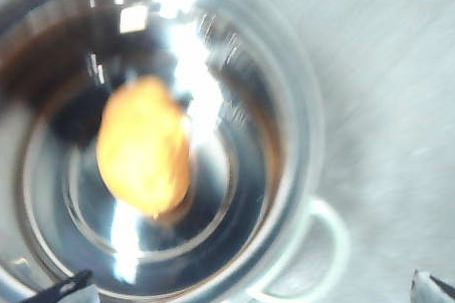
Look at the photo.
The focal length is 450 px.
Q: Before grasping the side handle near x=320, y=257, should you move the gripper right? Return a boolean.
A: True
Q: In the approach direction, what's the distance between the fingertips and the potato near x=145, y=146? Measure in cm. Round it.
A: ~17cm
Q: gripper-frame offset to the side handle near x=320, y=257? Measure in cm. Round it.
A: Right by 6cm; down by 12cm; forward by 23cm
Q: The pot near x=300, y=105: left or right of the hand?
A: Right
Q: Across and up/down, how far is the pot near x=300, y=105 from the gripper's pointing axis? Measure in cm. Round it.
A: Right by 3cm; up by 2cm
